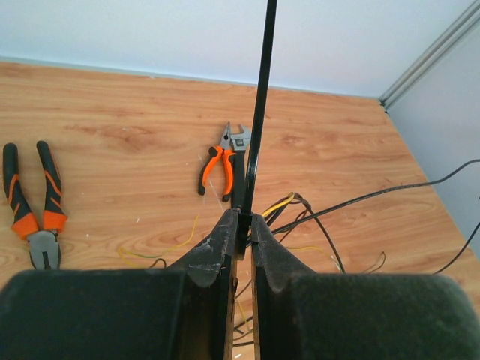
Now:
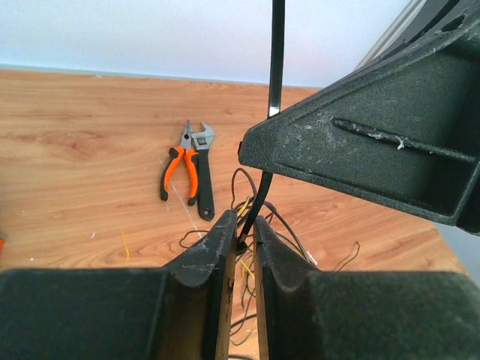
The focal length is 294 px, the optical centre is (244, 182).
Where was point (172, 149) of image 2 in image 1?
[211, 148]
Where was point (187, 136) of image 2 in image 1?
[226, 137]
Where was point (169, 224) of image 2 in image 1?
[204, 217]
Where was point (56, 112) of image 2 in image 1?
[114, 108]
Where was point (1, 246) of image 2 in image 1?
[64, 222]
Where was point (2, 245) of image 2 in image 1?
[65, 221]
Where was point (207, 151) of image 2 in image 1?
[244, 152]
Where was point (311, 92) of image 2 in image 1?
[348, 100]
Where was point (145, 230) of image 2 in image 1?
[183, 220]
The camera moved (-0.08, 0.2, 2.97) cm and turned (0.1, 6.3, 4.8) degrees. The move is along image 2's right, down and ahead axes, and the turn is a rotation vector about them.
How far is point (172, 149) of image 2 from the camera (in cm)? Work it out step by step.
Match in image 1: (211, 148)
Lens distortion: small
With the camera's turn undone = (211, 148) rotated by (-0.1, -6.3, -4.8) degrees = (175, 152)
Disparity in x = 175 - 172 = 3 px, too small to triangulate
Depth ≈ 45.4 cm
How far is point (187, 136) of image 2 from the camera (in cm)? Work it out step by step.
Match in image 1: (226, 137)
Lens distortion: small
With the camera's turn undone = (226, 137) rotated by (-0.1, -6.3, -4.8) degrees = (189, 140)
Disparity in y = 140 - 136 = 4 px, too small to triangulate
Depth ≈ 48.8 cm
